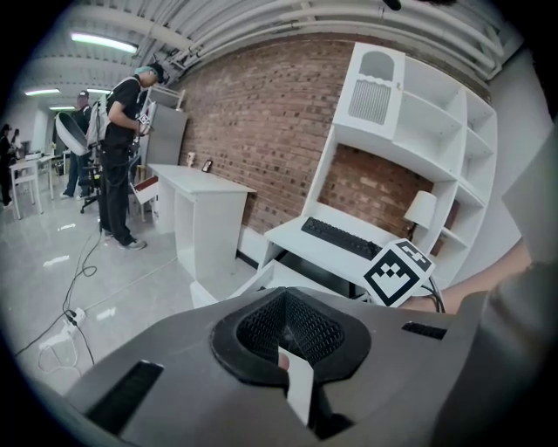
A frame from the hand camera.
[request] Roughly how far is the spot at pixel [255, 136] from the spot at pixel [279, 251] in the actual scene?
A. 42 in
B. 15 in
C. 25 in
D. 72 in
[reply] A.
[request] What is the Euclidean distance between the spot at pixel [205, 244] and the spot at pixel [364, 133]?
A. 47 in
B. 84 in
[reply] A.
[request] Is the camera closer to the spot at pixel [205, 244] than to the spot at pixel [279, 251]?
A. No
B. Yes
[reply] A.
[request] What distance separates the spot at pixel [354, 137] from the camera?
A. 48 in
B. 34 in
C. 24 in
[reply] C.
[request] the depth at the spot at pixel [385, 151]?
A. 12 in
B. 7 in
C. 23 in
D. 4 in
[reply] C.
[request] What's the length of the vector from the spot at pixel [354, 137] to the spot at pixel [278, 136]?
A. 12 in
B. 51 in
C. 25 in
D. 105 in
[reply] C.
[request] What distance is the spot at pixel [278, 136] from the camera at?
A. 39 in
B. 78 in
C. 20 in
D. 10 in
[reply] A.
